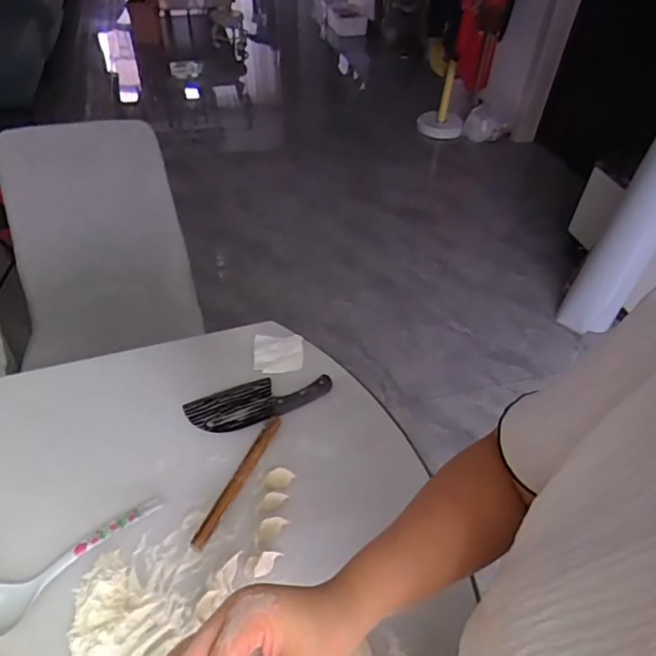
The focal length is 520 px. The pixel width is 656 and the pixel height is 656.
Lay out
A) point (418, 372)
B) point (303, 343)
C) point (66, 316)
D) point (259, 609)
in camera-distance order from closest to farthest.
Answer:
point (259, 609) → point (303, 343) → point (66, 316) → point (418, 372)

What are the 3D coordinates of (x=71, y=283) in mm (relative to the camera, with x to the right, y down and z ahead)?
(-736, -127, 1498)

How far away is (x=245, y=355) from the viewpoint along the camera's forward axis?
3.245 ft

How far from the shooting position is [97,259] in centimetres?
146.3

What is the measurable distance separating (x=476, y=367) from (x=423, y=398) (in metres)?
0.290

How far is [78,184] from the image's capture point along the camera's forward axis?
140.1 centimetres

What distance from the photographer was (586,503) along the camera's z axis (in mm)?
301

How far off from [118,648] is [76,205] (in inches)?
44.83

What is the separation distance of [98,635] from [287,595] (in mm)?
445

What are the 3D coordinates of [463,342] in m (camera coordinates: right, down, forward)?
(0.560, 0.059, 2.158)

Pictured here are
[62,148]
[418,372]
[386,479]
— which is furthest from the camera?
[418,372]

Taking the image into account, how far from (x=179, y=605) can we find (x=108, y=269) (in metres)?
1.053

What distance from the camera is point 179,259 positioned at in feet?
5.028

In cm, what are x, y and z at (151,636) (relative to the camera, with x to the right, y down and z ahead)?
(-22.2, 38.7, 65.4)

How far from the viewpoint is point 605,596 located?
10.08 inches

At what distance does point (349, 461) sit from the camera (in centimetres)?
84.9

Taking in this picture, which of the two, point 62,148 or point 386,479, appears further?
point 62,148

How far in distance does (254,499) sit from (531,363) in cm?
168.1

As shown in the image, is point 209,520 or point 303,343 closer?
point 209,520

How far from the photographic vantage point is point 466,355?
2.125 m

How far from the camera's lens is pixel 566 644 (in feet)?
0.878

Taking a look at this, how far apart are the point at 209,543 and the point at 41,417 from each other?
0.395 m

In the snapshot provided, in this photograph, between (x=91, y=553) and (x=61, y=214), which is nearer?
(x=91, y=553)
